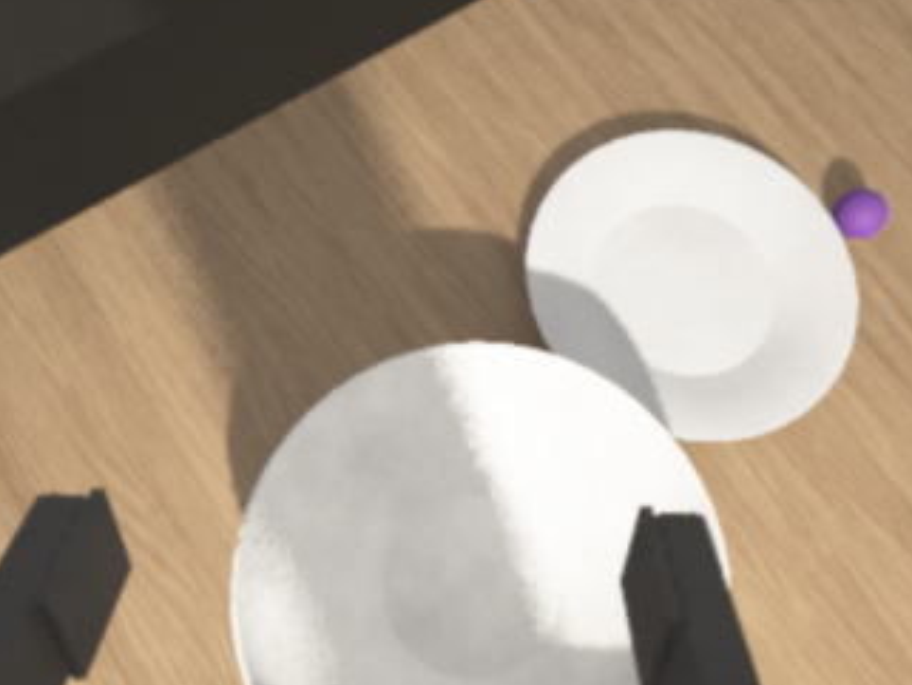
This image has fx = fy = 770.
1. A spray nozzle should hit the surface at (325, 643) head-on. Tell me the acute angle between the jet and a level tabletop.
~50 degrees
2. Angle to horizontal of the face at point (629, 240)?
~0 degrees
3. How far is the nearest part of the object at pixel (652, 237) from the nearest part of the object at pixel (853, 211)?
~6 mm
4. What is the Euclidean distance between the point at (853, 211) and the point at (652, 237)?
~116 mm
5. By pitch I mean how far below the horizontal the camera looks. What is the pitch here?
~70 degrees
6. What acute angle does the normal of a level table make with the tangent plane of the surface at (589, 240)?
~69 degrees
